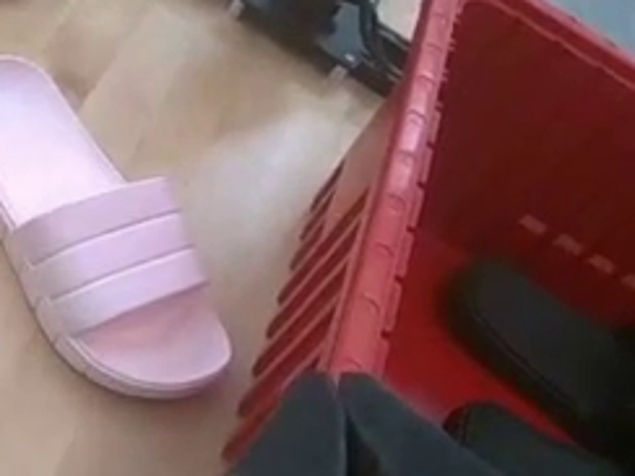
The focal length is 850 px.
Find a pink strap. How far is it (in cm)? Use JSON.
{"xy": [102, 248], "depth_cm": 47.3}
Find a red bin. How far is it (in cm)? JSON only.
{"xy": [537, 157], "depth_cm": 60.5}
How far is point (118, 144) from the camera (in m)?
0.597
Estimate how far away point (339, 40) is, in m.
0.752
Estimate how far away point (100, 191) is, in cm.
51.5
